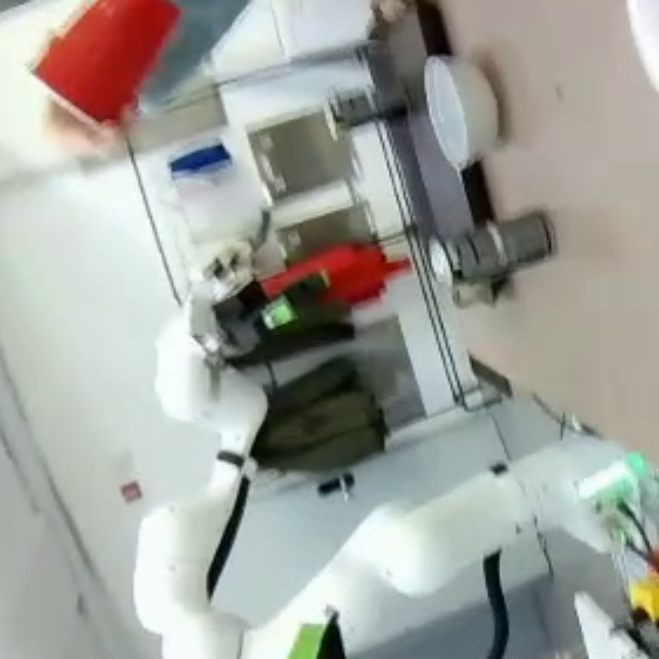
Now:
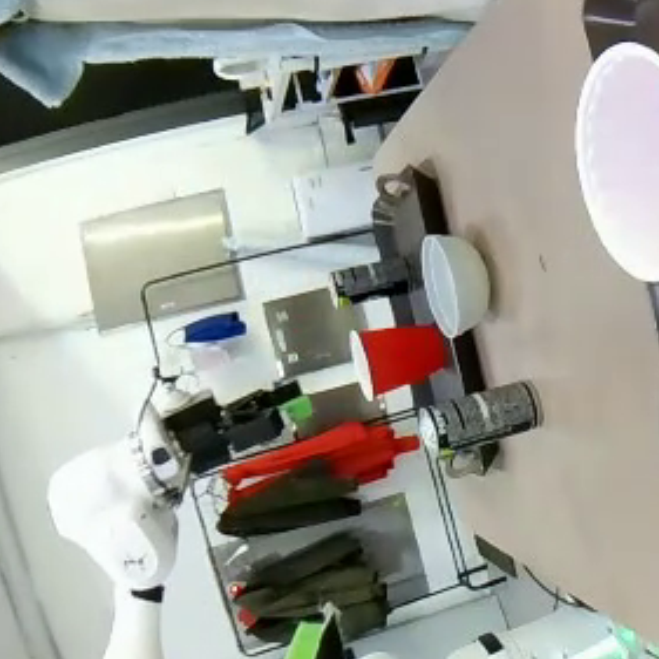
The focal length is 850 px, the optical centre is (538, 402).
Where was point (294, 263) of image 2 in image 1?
[278, 88]
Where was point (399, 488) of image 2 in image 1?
[393, 311]
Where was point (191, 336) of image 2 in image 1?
[176, 170]
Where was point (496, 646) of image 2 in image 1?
[501, 469]
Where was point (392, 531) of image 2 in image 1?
[386, 352]
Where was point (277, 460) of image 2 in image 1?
[268, 290]
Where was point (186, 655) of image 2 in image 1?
[187, 491]
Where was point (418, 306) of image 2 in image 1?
[419, 133]
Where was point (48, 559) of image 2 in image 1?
[44, 407]
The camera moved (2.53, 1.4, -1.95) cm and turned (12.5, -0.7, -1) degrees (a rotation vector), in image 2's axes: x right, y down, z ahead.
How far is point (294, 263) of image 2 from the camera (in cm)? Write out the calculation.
Match in image 1: (278, 88)
Lens distortion: too large to triangulate
Depth by eye ≈ 429.5 cm
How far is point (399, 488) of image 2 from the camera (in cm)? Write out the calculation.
Match in image 1: (393, 311)
Lens distortion: small
Corrected for the turn = (393, 311) rotated by (-12.5, 0.7, 1) degrees = (404, 495)
Shift in y = 495 - 488 = 7 px, too small to triangulate
Depth by eye ≈ 470.1 cm
